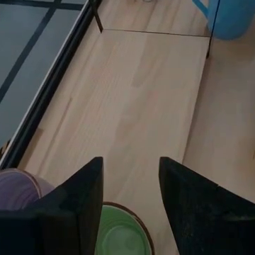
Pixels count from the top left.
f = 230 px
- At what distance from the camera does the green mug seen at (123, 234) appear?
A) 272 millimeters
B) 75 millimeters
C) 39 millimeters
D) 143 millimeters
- A) 272 millimeters
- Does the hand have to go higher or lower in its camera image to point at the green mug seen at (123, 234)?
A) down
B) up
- A) down
